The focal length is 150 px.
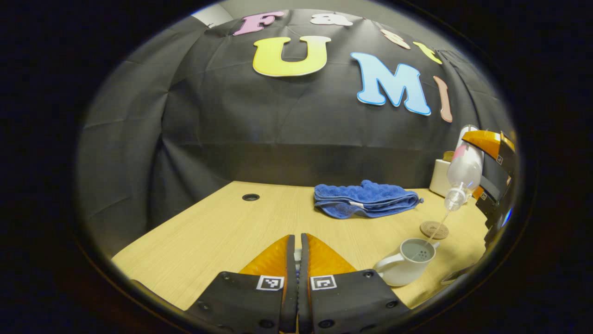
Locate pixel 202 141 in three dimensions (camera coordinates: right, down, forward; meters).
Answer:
(-0.413, -0.142, 0.543)

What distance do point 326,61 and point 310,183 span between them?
23.24 inches

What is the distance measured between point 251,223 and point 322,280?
29.6 cm

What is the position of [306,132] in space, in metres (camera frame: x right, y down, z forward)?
(0.036, -0.157, 0.527)

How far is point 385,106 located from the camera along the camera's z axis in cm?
46.4

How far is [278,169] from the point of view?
0.584m

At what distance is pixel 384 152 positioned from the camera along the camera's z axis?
51.3cm

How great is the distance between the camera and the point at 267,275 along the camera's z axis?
6.7 cm

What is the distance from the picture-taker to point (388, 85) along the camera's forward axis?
1.419 ft

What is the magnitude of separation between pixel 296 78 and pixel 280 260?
612mm

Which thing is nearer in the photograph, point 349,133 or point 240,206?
point 240,206

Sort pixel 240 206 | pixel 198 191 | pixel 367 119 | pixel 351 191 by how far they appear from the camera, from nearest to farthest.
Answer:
pixel 240 206
pixel 351 191
pixel 367 119
pixel 198 191

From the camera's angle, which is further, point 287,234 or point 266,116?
point 266,116

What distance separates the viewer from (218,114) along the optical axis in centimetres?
51.0

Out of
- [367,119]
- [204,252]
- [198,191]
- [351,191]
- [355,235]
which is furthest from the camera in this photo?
[198,191]

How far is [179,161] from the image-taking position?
53.1cm

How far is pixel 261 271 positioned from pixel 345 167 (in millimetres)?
529

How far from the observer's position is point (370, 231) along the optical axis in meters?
0.289

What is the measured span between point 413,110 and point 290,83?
53.1 cm

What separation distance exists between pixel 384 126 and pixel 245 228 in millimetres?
602

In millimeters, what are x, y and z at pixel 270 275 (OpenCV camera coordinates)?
(-16, 73, 68)

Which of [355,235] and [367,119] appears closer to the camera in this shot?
[355,235]

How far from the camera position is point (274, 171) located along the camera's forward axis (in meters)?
0.589
